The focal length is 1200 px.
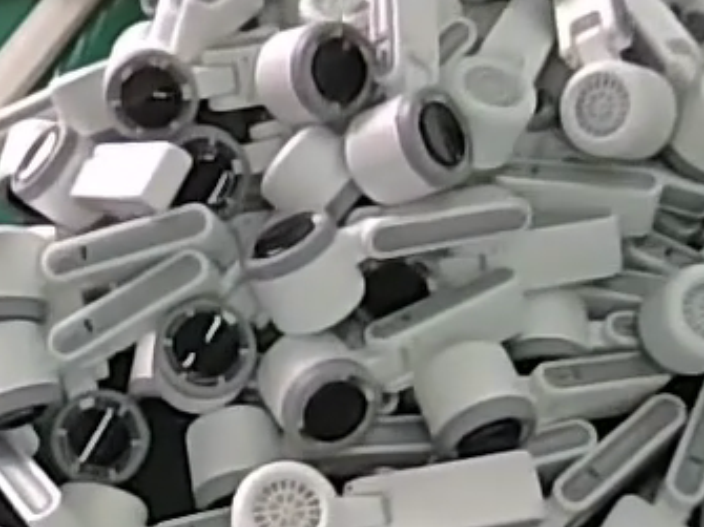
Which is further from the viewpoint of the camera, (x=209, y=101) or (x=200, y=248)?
(x=209, y=101)

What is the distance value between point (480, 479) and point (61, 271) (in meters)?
0.27

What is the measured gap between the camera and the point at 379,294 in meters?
0.73

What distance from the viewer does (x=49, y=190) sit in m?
0.78

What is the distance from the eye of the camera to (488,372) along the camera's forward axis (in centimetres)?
69.5

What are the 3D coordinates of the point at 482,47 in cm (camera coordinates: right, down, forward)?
(8.1, -13.5, 75.4)

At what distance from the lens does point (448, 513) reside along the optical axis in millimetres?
659

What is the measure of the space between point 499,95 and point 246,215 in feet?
0.58

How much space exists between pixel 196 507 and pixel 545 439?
8.27 inches

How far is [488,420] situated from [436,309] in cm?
7.3

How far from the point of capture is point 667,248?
780mm

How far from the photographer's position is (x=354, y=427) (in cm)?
68.5

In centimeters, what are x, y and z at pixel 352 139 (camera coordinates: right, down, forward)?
(0.0, -7.1, 68.7)

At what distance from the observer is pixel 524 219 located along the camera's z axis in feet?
2.33

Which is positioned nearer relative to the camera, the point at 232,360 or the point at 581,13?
the point at 232,360

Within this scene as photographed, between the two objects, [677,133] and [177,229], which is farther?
[677,133]

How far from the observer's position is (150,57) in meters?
0.75

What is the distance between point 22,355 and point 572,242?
0.34 meters

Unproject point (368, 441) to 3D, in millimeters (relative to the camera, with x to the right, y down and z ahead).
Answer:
(9, 104, 702)

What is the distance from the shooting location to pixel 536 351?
73.2 centimetres

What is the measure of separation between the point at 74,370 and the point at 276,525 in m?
0.18
